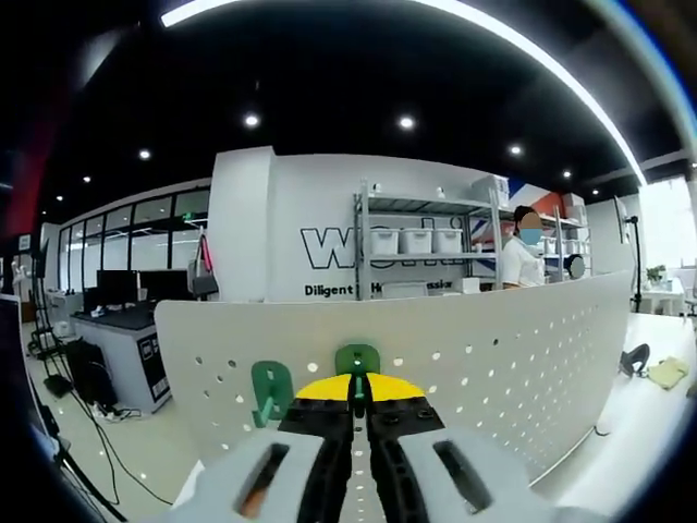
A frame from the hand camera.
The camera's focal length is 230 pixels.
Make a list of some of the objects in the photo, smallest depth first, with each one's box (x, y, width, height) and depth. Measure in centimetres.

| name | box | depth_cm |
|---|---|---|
| white pegboard | [156, 272, 476, 250] | 14.7 |
| metal shelving unit | [354, 180, 233, 120] | 194.9 |
| white storage bin | [370, 229, 30, 26] | 207.3 |
| white storage bin | [401, 228, 31, 26] | 209.6 |
| white storage bin | [381, 281, 47, 18] | 210.2 |
| white storage bin | [432, 229, 31, 25] | 210.6 |
| white storage bin | [453, 277, 27, 17] | 226.1 |
| black computer monitor | [139, 270, 54, 31] | 235.8 |
| white storage bin | [543, 236, 12, 18] | 241.0 |
| white storage bin | [468, 174, 42, 33] | 254.0 |

